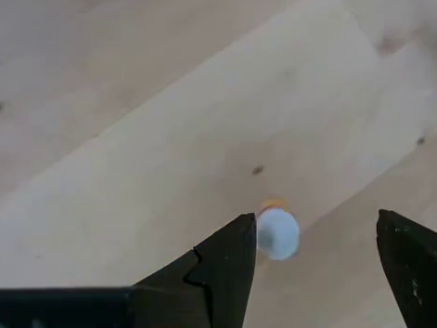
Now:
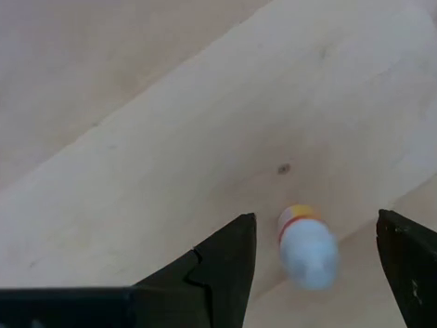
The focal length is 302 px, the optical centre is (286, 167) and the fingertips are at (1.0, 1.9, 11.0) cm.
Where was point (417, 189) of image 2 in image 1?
[369, 186]
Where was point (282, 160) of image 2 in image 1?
[257, 163]
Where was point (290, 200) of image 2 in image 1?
[264, 195]
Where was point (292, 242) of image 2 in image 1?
[264, 226]
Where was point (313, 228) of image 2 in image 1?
[281, 215]
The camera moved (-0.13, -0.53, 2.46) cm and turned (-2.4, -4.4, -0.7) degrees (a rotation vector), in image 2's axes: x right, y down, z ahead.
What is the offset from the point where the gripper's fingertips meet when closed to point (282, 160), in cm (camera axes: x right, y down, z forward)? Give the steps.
Same point in image 1: (257, 163)
Lens distortion: small
With the camera's turn undone = (257, 163) rotated by (2.4, 4.4, 0.7) degrees = (280, 150)
Parallax in y = 150 − 160 = -10 px
Pixels from centre = 150 − 167 = -17 px
Depth = (focal length × move down − pixels from centre × move ahead) ÷ parallax = (302 × (-0.53) − (-17) × 2.46) ÷ (-10) = (-160.06 − (-41.82)) ÷ (-10) = -118.24 ÷ (-10) = 11.8 cm
Right of the camera = (x − centre x) × depth ÷ focal length = (282 − 286) × 11.8 ÷ 302 = -0.2 cm
Down from the camera = (y − centre y) × depth ÷ focal length = (160 − 167) × 11.8 ÷ 302 = -0.3 cm
Offset = (right, down, depth) − fingertips = (-0.2, -0.3, 11.8) − (1.0, 1.9, 11.0) = (-1.2, -2.2, 0.8) cm
Between the fingers? no
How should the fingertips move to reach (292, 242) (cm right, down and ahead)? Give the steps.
Same point in image 1: (264, 226)
Lens distortion: small
With the camera's turn undone = (264, 226) rotated by (2.4, 4.4, 0.7) degrees = (287, 213)
Parallax in y = 213 − 242 = -29 px
Pixels from centre = 213 − 167 = 46 px
Depth = (focal length × move down − pixels from centre × move ahead) ÷ parallax = (302 × (-0.53) − 46 × 2.46) ÷ (-29) = (-160.06 − 113.16) ÷ (-29) = -273.22 ÷ (-29) = 9.4 cm
Right of the camera = (x − centre x) × depth ÷ focal length = (292 − 286) × 9.4 ÷ 302 = 0.2 cm
Down from the camera = (y − centre y) × depth ÷ focal length = (242 − 167) × 9.4 ÷ 302 = 2.3 cm
Offset = (right, down, depth) − fingertips = (0.2, 2.3, 9.4) − (1.0, 1.9, 11.0) = (-0.8, 0.4, -1.6) cm
Between the fingers? yes
